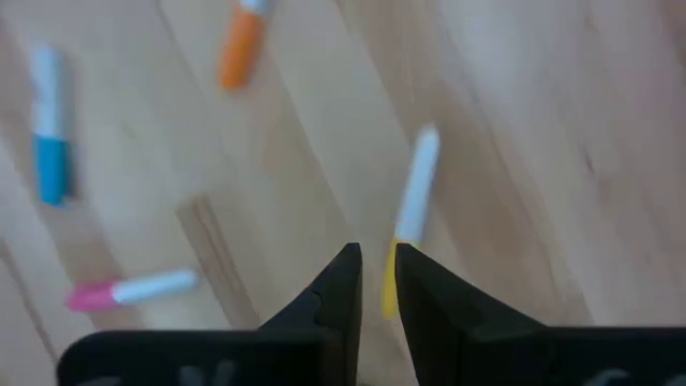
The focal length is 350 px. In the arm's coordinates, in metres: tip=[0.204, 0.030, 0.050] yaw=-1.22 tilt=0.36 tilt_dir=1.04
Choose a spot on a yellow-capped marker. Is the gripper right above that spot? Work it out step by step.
Yellow-capped marker: at (411, 212)
Where the gripper would land: (394, 223)
Error right in the image ≈ 0.008 m
Error up in the image ≈ 0.005 m
Image right, in the arm's axes = (cos(yaw), sin(yaw)) = (cos(-1.22), sin(-1.22)) = (0.344, -0.939)
Image up, in the arm's axes = (-sin(yaw), cos(yaw)) = (0.939, 0.344)
Move = error right · image right + error up · image up = 0.008 · (0.344, -0.939) + 0.005 · (0.939, 0.344) = (0.007, -0.006) m
Goal = tip + move = (0.204, 0.030) + (0.007, -0.006) = (0.211, 0.024) m
Length of the move = √(0.007² + (-0.006)²) = 0.009 m
Lined up (within 0.02 m)? 0.009 < 0.02, so yes
